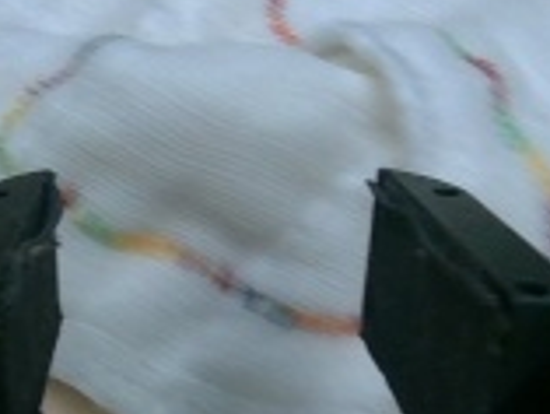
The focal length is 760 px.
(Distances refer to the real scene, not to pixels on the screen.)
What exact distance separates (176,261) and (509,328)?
9.0 centimetres

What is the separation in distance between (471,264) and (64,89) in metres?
0.098

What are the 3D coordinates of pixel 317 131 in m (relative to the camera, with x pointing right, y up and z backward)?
(0.007, 0.014, -0.149)

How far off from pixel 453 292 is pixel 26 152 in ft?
0.331

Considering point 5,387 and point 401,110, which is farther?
point 401,110

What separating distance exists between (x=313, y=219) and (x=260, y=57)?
3.3 centimetres

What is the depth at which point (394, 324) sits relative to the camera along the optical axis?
10.2 cm

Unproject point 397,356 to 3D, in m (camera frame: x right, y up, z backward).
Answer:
(0.016, -0.019, -0.101)

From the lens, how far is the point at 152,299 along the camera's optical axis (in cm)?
15.2

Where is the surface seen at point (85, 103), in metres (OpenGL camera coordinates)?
(-0.038, 0.021, -0.151)

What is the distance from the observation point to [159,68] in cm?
15.0

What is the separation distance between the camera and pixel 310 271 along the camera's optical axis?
0.156 meters

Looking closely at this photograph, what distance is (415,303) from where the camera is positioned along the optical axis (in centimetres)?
9.7

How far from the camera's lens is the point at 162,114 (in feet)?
0.483

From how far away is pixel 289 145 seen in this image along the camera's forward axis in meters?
0.148

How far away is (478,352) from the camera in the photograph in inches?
3.24

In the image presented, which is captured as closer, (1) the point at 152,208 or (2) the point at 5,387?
(2) the point at 5,387

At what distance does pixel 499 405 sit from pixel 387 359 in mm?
25

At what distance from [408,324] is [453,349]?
0.037 feet

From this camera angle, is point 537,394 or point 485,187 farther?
point 485,187

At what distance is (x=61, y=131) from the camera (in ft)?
0.499
